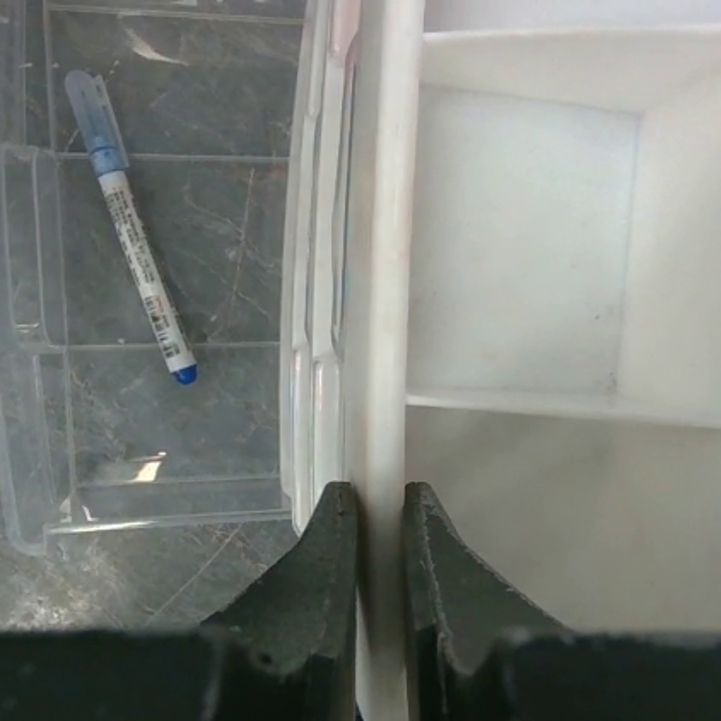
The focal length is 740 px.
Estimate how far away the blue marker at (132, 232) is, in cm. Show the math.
Actual size: about 14.0 cm
Endpoints: (80, 72), (182, 383)
Apparent size = sqrt((182 - 80)^2 + (383 - 72)^2) = 327 px
Depth = focal length * actual size / apparent size = 740 * 14.0 / 327 = 31.7 cm
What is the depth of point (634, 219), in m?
0.244
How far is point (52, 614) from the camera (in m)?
0.337
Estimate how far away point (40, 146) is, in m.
0.316
